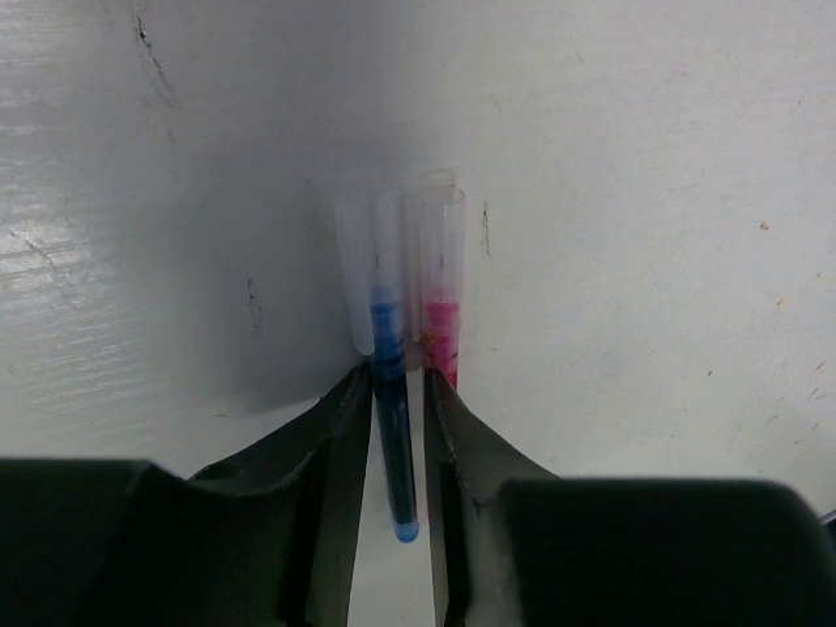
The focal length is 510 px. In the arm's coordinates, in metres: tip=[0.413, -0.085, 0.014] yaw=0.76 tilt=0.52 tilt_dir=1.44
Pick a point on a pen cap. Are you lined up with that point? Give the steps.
Pen cap: pixel (353, 212)
Spot straight below the gripper: (395, 377)
Offset right in the picture ≈ -0.008 m
Offset up in the picture ≈ 0.051 m
Picture right, in the arm's axes = (cos(yaw), sin(yaw)) = (cos(0.76), sin(0.76)) = (0.725, 0.689)
Picture up, in the arm's axes = (-sin(yaw), cos(yaw)) = (-0.689, 0.725)
Move = offset right * picture right + offset up * picture up = -0.008 * (0.725, 0.689) + 0.051 * (-0.689, 0.725) = (-0.041, 0.031) m
Goal = tip + move = (0.413, -0.085) + (-0.041, 0.031) = (0.372, -0.054) m
Distance to move = sqrt((-0.041)^2 + 0.031^2) = 0.051 m
Lined up (within 0.02 m)? 0.051 >= 0.02, so no
